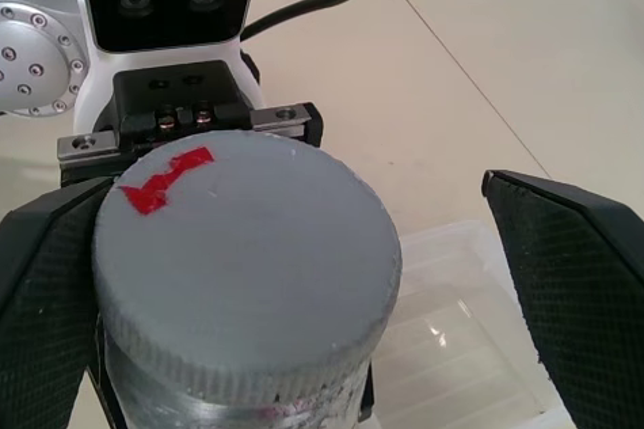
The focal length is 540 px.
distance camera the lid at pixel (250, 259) Depth: 79 millimeters.
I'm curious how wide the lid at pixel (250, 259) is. Roughly 45 millimeters.
